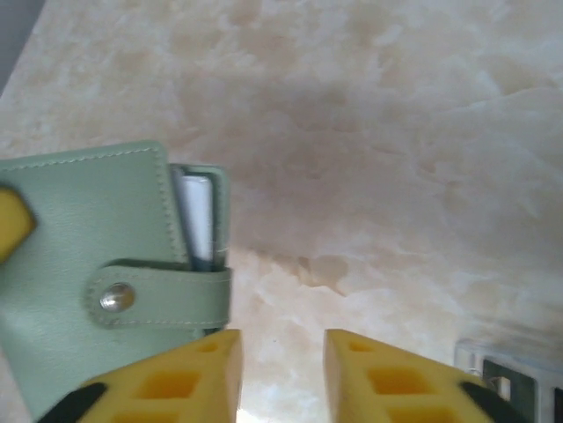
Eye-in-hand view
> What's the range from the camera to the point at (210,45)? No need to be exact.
36 cm.
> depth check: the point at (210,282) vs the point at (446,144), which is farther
The point at (446,144).
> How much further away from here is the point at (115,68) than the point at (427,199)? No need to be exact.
16 cm.
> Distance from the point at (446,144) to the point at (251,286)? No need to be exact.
18 cm.
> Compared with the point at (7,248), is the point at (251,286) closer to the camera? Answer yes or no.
No.
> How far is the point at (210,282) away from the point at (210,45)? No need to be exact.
32 cm.
